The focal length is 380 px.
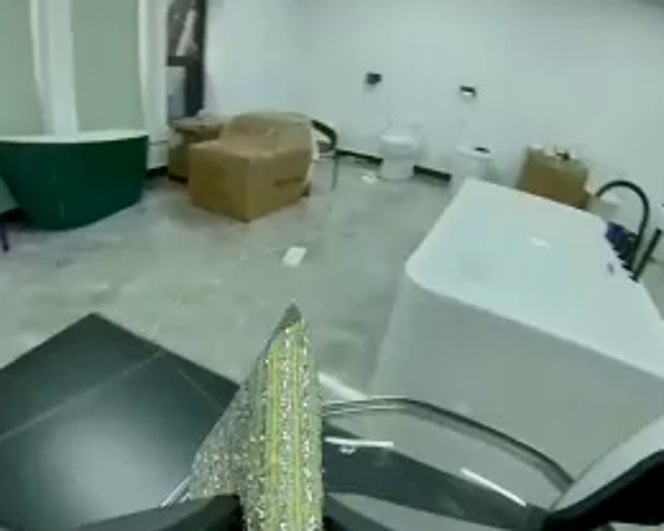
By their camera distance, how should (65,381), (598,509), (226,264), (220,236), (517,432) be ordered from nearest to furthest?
(598,509), (65,381), (517,432), (226,264), (220,236)

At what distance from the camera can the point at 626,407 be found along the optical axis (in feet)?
2.613

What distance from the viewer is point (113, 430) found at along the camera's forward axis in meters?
0.235

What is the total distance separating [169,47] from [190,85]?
495 millimetres

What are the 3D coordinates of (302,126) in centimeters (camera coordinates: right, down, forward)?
(-21.4, -110.0, 298.3)

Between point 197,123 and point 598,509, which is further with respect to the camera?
point 197,123

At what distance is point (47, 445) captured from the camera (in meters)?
0.209

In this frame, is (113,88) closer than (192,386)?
No

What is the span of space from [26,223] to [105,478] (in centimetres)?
294.3

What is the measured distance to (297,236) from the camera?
2.577m

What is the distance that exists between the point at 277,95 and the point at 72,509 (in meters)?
5.199

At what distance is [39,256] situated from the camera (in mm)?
1892

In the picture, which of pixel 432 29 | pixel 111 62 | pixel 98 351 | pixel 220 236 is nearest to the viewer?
pixel 98 351

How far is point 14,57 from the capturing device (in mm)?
2058

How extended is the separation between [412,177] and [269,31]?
244.6cm

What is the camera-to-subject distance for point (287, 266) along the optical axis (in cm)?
216.5

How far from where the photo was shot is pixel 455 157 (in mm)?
4258

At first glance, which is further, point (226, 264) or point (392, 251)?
point (392, 251)

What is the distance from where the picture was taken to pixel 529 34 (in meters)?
3.779

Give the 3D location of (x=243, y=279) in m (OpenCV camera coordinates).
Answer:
(-0.458, 0.069, 1.970)

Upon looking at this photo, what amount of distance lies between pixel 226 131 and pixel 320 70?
254.6 cm

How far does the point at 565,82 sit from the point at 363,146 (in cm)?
248.7

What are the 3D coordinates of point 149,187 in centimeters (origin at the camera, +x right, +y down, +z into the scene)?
(-159.9, -72.5, 317.9)
